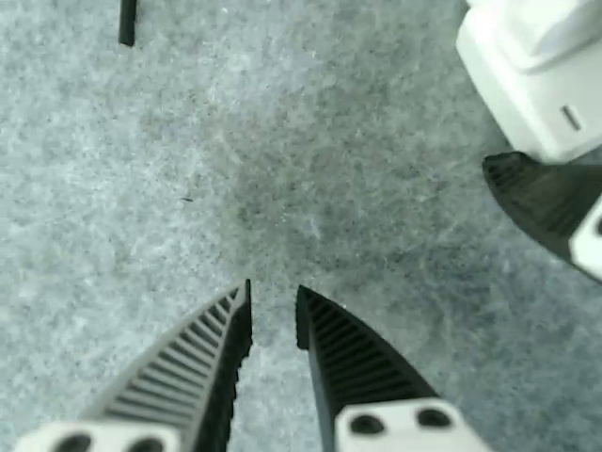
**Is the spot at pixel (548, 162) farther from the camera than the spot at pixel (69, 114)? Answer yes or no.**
No.

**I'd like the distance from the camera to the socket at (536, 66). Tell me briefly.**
The socket at (536, 66) is at a depth of 10.0 centimetres.

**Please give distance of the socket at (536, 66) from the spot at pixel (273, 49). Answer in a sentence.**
The spot at pixel (273, 49) lies at a distance from the socket at (536, 66) of about 7.0 centimetres.

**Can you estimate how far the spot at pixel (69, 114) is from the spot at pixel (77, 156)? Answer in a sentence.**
The direct distance between the spot at pixel (77, 156) and the spot at pixel (69, 114) works out to 1.4 centimetres.

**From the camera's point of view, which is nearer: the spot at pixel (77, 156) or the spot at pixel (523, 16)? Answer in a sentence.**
Comparing how far the spot at pixel (77, 156) and the spot at pixel (523, 16) are from the camera, the nearer is the spot at pixel (523, 16).

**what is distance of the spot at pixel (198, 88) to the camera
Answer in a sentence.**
Looking through the camera, the spot at pixel (198, 88) is about 13.3 centimetres away.

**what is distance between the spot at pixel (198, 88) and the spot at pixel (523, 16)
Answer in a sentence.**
The straight-line distance between the spot at pixel (198, 88) and the spot at pixel (523, 16) is 8.9 centimetres.

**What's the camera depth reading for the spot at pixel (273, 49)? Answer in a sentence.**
The camera's distance to the spot at pixel (273, 49) comes out to 12.8 centimetres.

